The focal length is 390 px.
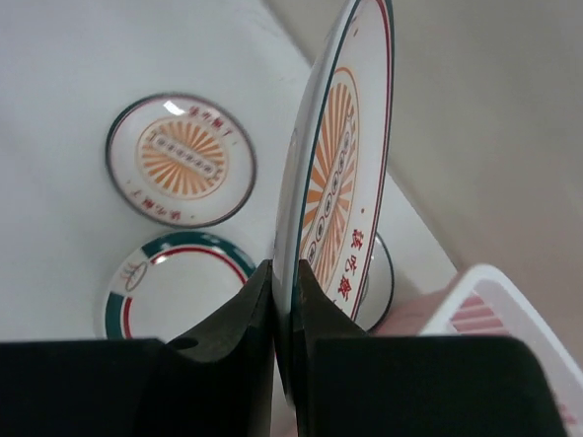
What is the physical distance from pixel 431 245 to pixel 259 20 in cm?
44.9

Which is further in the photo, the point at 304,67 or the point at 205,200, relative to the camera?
the point at 304,67

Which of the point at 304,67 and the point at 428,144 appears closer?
the point at 428,144

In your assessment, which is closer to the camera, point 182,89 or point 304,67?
point 182,89

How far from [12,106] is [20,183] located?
0.091m

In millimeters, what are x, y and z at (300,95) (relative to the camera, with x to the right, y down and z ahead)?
(14, -189, 596)

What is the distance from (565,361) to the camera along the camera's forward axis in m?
0.452

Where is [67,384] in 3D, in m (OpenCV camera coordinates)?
(-0.018, 0.014, 0.032)

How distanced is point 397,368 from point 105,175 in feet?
1.541

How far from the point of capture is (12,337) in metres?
0.365

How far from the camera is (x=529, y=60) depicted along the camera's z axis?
16.19 inches

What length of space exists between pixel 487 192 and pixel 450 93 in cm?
14.8

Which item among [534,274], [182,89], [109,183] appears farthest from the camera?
[534,274]

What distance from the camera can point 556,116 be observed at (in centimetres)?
42.0

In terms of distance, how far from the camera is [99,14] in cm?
49.8

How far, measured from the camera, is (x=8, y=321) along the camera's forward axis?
367 mm

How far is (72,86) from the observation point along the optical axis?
45.7cm

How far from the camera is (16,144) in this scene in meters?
0.414

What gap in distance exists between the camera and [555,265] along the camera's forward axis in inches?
20.36

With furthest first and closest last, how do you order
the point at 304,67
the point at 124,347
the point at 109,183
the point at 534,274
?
the point at 304,67
the point at 534,274
the point at 109,183
the point at 124,347

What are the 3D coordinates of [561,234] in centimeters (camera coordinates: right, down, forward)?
(34.7, 2.0, 48.7)

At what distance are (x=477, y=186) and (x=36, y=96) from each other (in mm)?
562

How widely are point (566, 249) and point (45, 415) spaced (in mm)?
597
